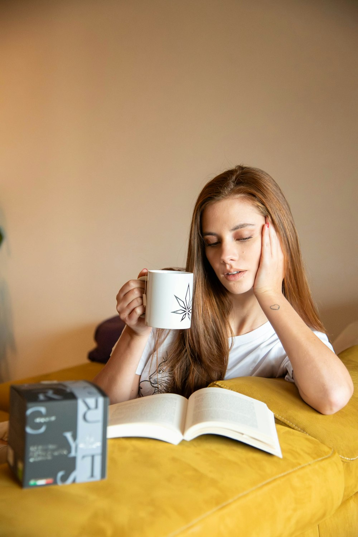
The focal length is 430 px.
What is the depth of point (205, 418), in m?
0.767
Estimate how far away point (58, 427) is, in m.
0.546
